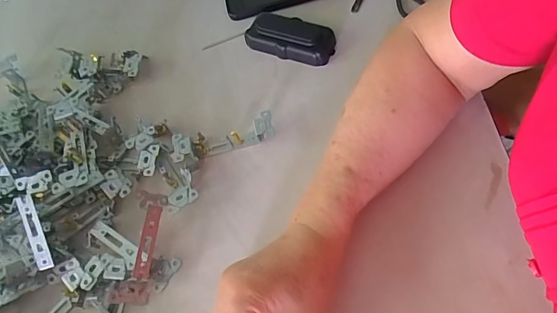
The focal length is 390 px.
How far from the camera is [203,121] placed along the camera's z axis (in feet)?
1.469

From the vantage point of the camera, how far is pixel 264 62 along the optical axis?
0.482 meters

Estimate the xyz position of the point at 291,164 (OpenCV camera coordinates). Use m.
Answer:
(0.014, 0.008, 0.404)

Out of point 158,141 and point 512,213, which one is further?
point 158,141

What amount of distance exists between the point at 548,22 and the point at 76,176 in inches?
16.56

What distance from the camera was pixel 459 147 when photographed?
14.91 inches

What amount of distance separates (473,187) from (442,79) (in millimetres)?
108

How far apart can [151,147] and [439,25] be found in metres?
0.310

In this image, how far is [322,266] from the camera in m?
0.302

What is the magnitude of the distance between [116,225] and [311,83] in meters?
0.255

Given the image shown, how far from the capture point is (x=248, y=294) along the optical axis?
0.279m

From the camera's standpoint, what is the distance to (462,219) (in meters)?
0.348

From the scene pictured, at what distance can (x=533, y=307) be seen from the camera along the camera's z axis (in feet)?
1.017

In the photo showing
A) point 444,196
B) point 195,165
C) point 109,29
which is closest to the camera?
point 444,196

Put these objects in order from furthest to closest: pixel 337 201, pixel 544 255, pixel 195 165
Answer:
1. pixel 195 165
2. pixel 337 201
3. pixel 544 255

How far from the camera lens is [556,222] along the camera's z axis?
23.5 centimetres

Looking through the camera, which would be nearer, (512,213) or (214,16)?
(512,213)

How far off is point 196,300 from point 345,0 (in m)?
0.401

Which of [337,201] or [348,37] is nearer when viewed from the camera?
[337,201]

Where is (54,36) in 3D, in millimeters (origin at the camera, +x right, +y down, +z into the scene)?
(-290, -159, 546)

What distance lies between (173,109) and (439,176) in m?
0.297

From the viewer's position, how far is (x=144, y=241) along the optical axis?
0.378 meters

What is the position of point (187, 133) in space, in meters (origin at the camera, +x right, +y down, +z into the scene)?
(-0.101, -0.026, 0.453)
